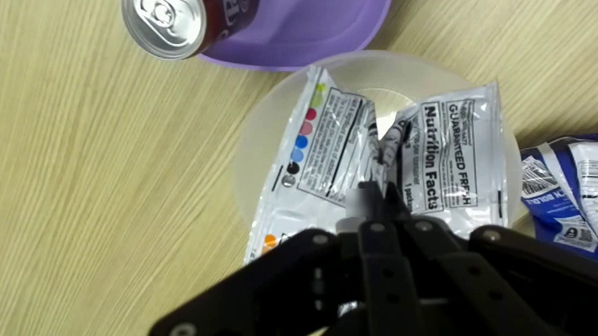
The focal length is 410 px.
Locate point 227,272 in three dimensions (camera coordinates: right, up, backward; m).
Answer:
(-0.082, -0.120, -0.475)

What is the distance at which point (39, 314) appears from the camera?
58.0 centimetres

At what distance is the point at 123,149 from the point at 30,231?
194mm

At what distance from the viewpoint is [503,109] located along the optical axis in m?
0.334

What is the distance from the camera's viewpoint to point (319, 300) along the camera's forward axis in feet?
0.395

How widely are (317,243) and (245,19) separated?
0.232 metres

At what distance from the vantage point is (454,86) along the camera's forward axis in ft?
0.873

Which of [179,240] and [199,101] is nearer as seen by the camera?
[199,101]

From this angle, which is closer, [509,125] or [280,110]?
[280,110]

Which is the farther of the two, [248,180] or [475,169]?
[248,180]

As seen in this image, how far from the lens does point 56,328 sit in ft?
1.930

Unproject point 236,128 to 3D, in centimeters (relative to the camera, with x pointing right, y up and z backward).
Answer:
(-5.9, 3.7, -38.8)

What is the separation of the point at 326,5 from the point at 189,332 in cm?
28.9

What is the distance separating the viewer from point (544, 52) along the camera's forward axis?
30.9cm

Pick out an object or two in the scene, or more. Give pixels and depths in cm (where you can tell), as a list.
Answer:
- bowl (254,153): 30.7 cm
- bag (445,153)

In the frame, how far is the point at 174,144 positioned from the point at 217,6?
0.632ft

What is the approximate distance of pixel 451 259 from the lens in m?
0.101

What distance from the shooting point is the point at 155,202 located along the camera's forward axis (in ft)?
1.466
